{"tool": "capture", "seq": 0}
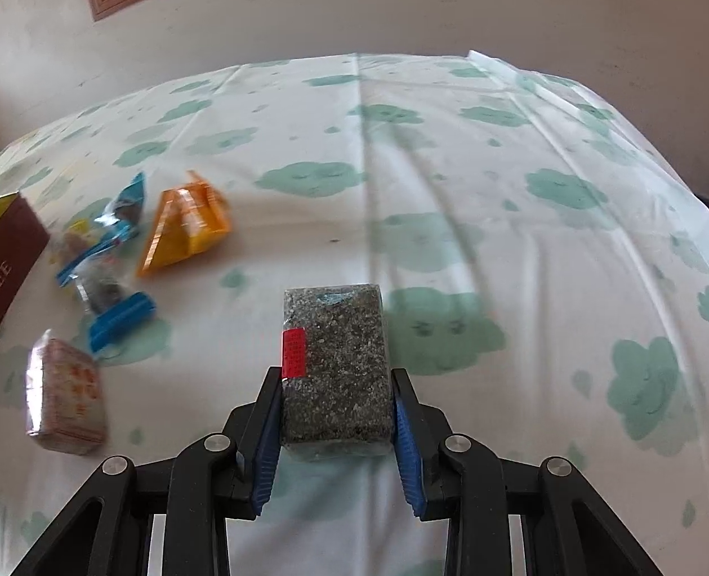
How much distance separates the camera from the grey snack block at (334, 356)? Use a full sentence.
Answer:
In camera coordinates, the grey snack block at (334, 356) has a depth of 10.9cm.
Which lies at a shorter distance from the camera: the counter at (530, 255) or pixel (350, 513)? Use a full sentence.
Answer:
Of the counter at (530, 255) and pixel (350, 513), the lower depth value goes to pixel (350, 513).
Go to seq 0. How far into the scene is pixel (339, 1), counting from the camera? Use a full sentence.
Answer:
Looking through the camera, pixel (339, 1) is about 80.1cm away.
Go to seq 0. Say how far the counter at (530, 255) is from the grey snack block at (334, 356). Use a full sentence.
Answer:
As the crow flies, the counter at (530, 255) to the grey snack block at (334, 356) is 12.7cm.
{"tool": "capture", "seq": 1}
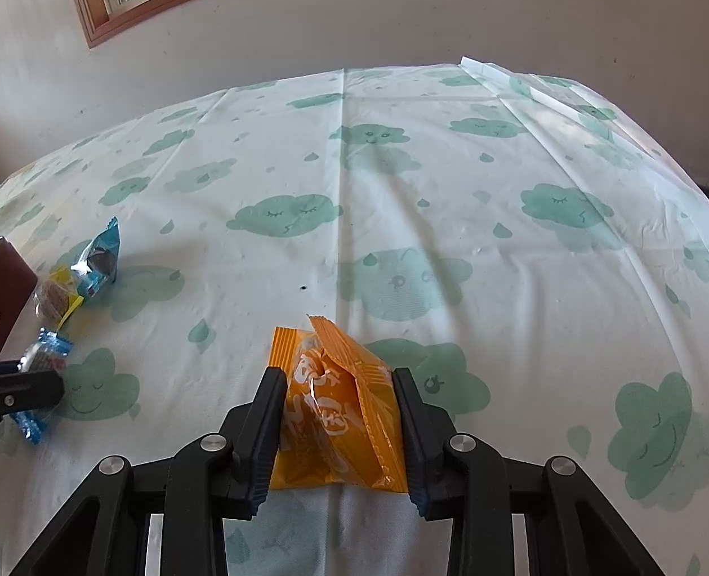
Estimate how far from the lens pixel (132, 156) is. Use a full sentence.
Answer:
The distance from the camera to pixel (132, 156) is 33.1cm.
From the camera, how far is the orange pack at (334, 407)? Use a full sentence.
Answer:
The range from the camera to the orange pack at (334, 407) is 9.1cm.
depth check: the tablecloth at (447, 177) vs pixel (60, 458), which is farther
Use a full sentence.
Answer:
Seen from the camera, of the tablecloth at (447, 177) and pixel (60, 458) the further one is the tablecloth at (447, 177).
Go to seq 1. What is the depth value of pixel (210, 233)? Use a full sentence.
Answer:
The depth of pixel (210, 233) is 20.5cm.
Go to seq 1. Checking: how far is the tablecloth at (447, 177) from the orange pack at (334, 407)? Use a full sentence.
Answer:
Between the tablecloth at (447, 177) and the orange pack at (334, 407), the distance is 18.1cm.
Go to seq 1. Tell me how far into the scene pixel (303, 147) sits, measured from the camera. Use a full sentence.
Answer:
The estimated depth of pixel (303, 147) from the camera is 27.0cm.
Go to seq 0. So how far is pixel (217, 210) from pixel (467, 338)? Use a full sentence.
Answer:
The actual distance between pixel (217, 210) and pixel (467, 338) is close to 13.0cm.
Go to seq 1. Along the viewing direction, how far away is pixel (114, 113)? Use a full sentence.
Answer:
The range from the camera to pixel (114, 113) is 101.6cm.
